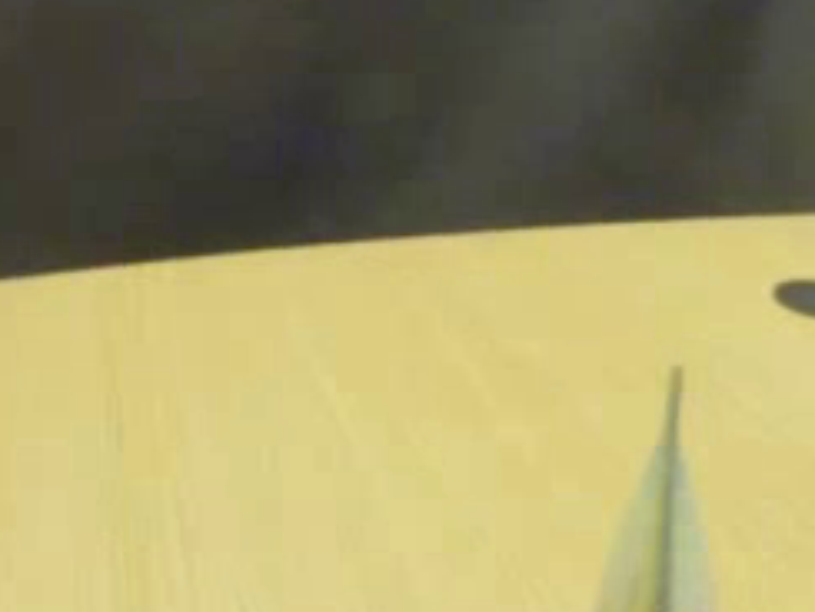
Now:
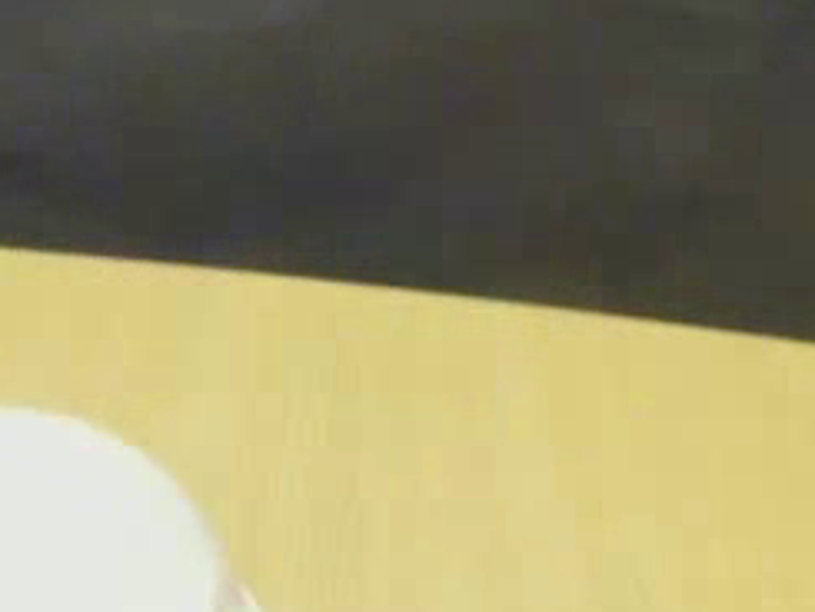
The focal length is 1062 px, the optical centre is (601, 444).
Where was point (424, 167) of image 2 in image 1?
[0, 167]
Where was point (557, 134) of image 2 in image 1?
[129, 91]
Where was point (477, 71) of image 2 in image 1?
[27, 45]
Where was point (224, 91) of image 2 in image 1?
out of view
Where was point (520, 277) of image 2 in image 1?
[140, 267]
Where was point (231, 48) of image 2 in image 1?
out of view
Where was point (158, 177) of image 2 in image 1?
out of view
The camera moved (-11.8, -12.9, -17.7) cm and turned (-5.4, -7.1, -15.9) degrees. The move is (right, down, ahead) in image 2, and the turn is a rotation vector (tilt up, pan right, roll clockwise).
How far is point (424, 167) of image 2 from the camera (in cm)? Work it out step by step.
Same point in image 1: (0, 167)
Lens distortion: too large to triangulate
Depth by eye ≈ 85.7 cm
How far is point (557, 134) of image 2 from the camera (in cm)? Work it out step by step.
Same point in image 1: (129, 91)
Lens distortion: too large to triangulate
Depth by eye ≈ 84.8 cm
